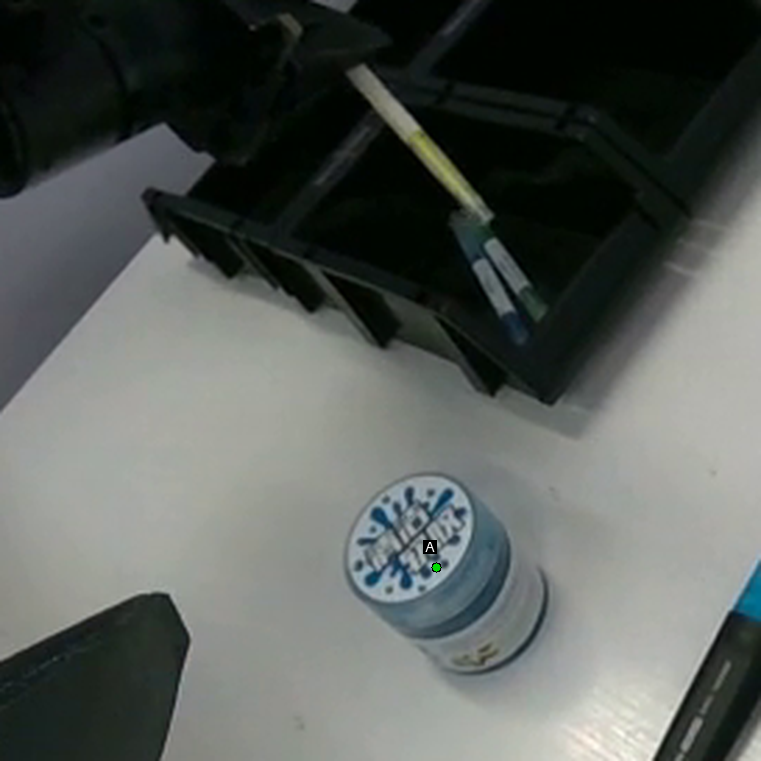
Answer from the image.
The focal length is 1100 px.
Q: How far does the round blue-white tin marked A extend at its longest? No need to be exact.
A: about 9 cm
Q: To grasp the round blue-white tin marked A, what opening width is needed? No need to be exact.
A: about 6 cm
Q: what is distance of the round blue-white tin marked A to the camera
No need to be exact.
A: about 43 cm
